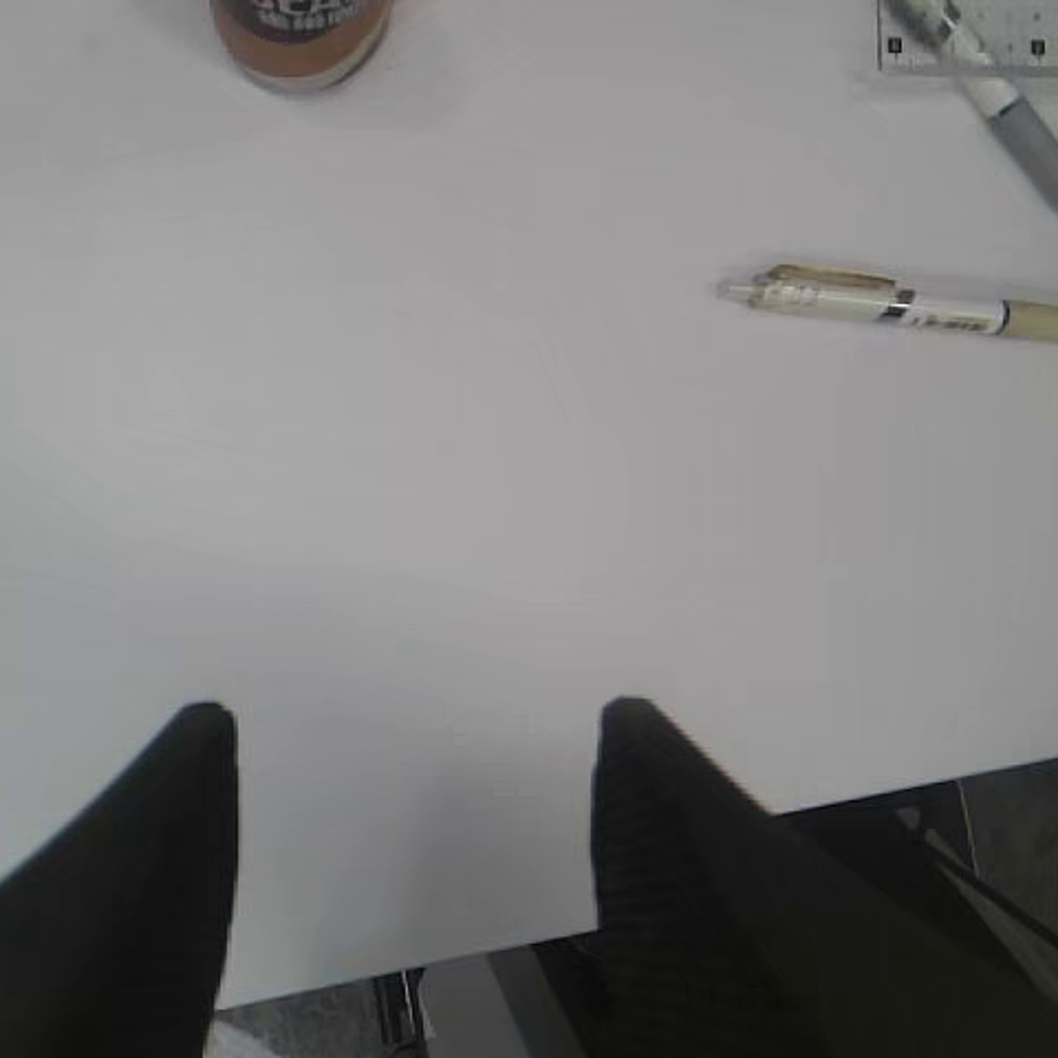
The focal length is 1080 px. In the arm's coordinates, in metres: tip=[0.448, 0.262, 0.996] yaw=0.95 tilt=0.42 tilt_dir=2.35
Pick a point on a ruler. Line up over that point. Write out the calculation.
Ruler: at (1039, 38)
Where the gripper would land: (351, 623)
Error right in the picture ≈ 0.233 m
Error up in the picture ≈ 0.200 m
Picture right, in the arm's axes = (cos(yaw), sin(yaw)) = (cos(0.95), sin(0.95)) = (0.582, 0.813)
Picture up, in the arm's axes = (-sin(yaw), cos(yaw)) = (-0.813, 0.582)
Move = error right × picture right + error up × picture up = 0.233 × (0.582, 0.813) + 0.200 × (-0.813, 0.582) = (-0.027, 0.306) m
Target = tip + move = (0.448, 0.262) + (-0.027, 0.306) = (0.421, 0.568) m
Distance to move = √((-0.027)² + 0.306²) = 0.307 m
Lined up before the move (within 0.02 m)? 0.307 ≥ 0.02, so no
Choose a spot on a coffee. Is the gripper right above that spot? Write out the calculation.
Coffee: at (298, 45)
Where the gripper would land: (351, 623)
Error right in the picture ≈ -0.018 m
Error up in the picture ≈ 0.170 m
Picture right, in the arm's axes = (cos(yaw), sin(yaw)) = (cos(0.95), sin(0.95)) = (0.582, 0.813)
Picture up, in the arm's axes = (-sin(yaw), cos(yaw)) = (-0.813, 0.582)
Move = error right × picture right + error up × picture up = -0.018 × (0.582, 0.813) + 0.170 × (-0.813, 0.582) = (-0.149, 0.084) m
Target = tip + move = (0.448, 0.262) + (-0.149, 0.084) = (0.299, 0.346) m
Distance to move = √((-0.149)² + 0.084²) = 0.171 m
Lined up (within 0.02 m)? 0.171 ≥ 0.02, so no
